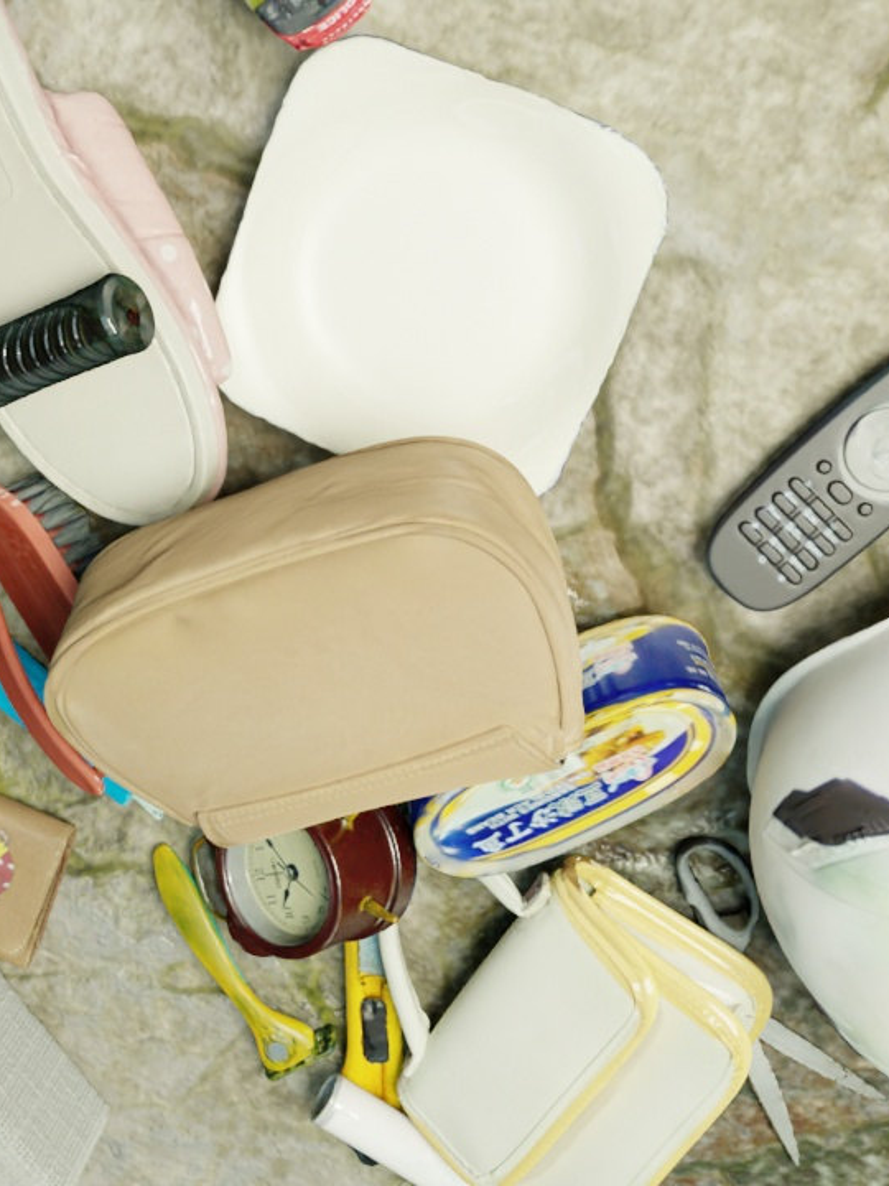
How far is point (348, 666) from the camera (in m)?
0.545
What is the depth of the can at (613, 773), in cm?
64.8
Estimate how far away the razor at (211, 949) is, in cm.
74.5
